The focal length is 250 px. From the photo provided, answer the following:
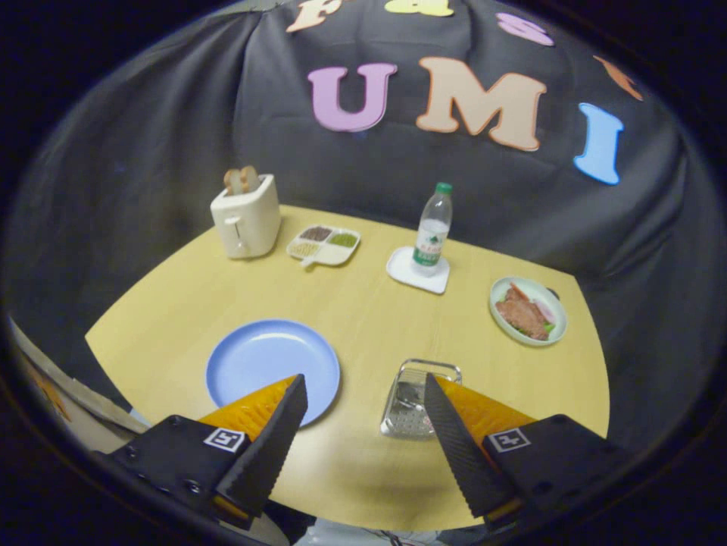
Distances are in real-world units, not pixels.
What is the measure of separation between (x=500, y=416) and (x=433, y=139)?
2.256 ft

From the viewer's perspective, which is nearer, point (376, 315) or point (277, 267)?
point (376, 315)

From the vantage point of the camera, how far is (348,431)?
0.277m

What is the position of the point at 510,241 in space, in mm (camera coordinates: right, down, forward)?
(429, -111, 635)

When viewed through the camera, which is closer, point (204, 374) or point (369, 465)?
point (369, 465)

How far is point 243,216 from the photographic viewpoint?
1.609 ft

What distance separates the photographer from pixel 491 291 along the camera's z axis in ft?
1.480

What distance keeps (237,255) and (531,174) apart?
31.20 inches

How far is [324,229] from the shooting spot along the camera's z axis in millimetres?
667

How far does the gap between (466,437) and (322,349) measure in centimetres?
32.5

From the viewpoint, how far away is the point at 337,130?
638 millimetres

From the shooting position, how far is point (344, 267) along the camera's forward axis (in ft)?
1.838

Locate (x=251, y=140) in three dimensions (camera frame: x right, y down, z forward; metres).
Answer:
(-0.441, -0.597, 0.768)

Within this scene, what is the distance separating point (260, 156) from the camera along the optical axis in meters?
0.807

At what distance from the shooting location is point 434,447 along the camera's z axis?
0.249 metres

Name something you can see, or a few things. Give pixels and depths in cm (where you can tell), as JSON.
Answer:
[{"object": "tabletop", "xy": [369, 318], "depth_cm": 44.2}, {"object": "wire cutlery holder", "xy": [418, 394]}, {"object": "blue plate", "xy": [263, 364], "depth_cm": 34.8}]

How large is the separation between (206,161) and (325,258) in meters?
0.768

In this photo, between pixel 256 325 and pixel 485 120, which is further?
pixel 485 120
